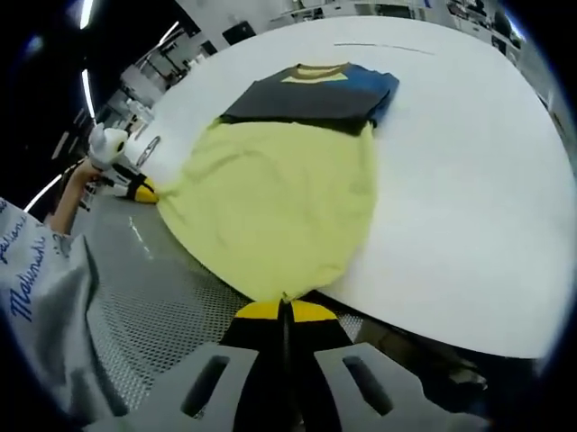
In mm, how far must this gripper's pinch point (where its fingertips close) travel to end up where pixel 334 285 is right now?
46

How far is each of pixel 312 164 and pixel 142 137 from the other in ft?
3.372

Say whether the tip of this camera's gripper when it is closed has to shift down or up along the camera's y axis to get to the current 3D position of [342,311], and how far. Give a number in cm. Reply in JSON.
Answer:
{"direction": "down", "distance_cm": 3.2}

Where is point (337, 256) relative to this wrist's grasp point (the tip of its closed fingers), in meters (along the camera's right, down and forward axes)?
(0.035, -0.019, 0.036)

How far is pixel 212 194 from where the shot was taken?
269 mm

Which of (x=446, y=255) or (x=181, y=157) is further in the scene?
(x=181, y=157)

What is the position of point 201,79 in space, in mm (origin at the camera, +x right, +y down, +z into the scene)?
(-426, -688, 709)

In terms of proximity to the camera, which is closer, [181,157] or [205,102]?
[181,157]

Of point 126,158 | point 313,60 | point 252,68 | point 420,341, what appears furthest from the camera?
point 252,68

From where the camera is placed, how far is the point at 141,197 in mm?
289

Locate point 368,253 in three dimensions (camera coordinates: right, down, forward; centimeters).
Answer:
(7.4, 3.4, 15.9)

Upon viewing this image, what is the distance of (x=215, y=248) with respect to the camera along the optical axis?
218mm

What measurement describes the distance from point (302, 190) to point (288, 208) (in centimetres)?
2.6

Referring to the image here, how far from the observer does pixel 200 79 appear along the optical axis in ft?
2.357

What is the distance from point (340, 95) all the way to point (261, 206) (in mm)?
209

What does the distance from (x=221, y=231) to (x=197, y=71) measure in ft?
4.387

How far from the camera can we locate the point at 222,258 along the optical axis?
20.4 cm

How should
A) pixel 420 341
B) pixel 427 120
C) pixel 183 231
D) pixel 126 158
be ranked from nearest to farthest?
pixel 420 341
pixel 427 120
pixel 183 231
pixel 126 158

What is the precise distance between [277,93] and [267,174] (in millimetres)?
206

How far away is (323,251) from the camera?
0.561ft

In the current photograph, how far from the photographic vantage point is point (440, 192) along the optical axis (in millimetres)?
147

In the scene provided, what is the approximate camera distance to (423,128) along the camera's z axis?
0.588 feet

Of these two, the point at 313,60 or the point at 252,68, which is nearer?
the point at 313,60

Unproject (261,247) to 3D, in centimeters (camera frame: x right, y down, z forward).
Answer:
(-2.6, 3.3, 19.8)

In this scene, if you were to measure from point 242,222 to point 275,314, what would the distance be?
0.501ft

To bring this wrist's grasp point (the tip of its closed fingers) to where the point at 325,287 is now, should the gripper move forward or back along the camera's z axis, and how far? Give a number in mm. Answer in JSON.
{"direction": "forward", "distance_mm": 34}

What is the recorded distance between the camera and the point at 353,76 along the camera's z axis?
0.262 metres
